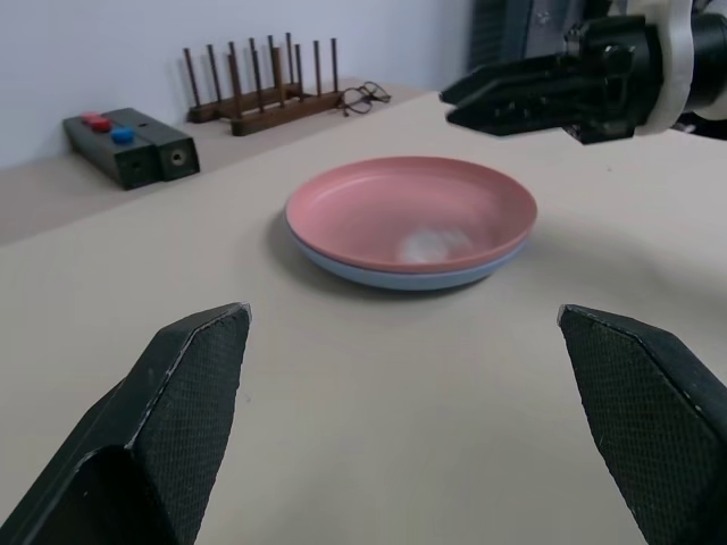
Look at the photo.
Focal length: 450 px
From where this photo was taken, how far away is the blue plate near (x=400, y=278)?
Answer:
26.9 centimeters.
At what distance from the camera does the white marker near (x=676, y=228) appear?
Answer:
No white marker in view.
